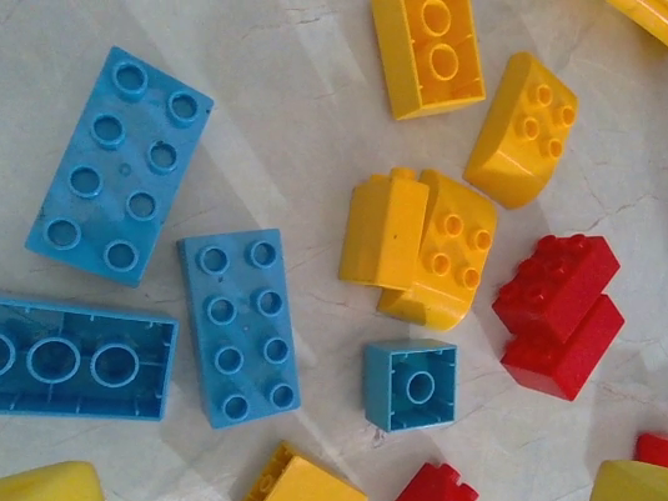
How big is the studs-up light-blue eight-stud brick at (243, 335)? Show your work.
Physical span ≈ 6.2 cm
Endpoints: (228, 234), (257, 418)
Apparent span = √((257 - 228)² + (418 - 234)²) = 186 px
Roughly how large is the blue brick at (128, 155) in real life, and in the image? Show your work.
Physical span ≈ 6.2 cm
Endpoints: (80, 267), (164, 73)
Apparent span = √((164 - 80)² + (267 - 73)²) = 211 px
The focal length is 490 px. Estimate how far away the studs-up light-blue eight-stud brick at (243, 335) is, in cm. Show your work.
Depth = focal length · physical span / apparent span = 490 · 6.2 / 186 = 16.3 cm
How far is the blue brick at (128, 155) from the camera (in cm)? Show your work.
Depth = focal length · physical span / apparent span = 490 · 6.2 / 211 = 14.4 cm
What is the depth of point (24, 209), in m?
0.15
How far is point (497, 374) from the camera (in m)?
0.24
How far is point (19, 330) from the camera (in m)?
0.14
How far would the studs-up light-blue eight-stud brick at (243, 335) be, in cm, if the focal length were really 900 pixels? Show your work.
Depth = focal length · physical span / apparent span = 900 · 6.2 / 186 = 30.0 cm
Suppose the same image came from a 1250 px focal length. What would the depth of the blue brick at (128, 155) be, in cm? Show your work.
Depth = focal length · physical span / apparent span = 1250 · 6.2 / 211 = 36.7 cm
